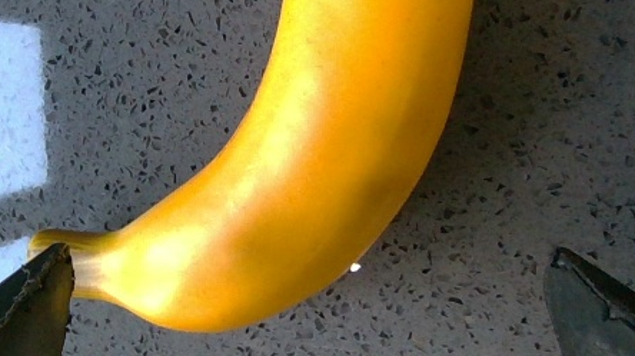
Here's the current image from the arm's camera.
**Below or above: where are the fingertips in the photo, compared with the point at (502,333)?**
Above

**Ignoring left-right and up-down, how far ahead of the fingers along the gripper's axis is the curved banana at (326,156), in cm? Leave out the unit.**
1.4

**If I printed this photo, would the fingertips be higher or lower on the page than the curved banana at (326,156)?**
Lower

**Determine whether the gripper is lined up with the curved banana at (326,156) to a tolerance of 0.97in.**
Yep

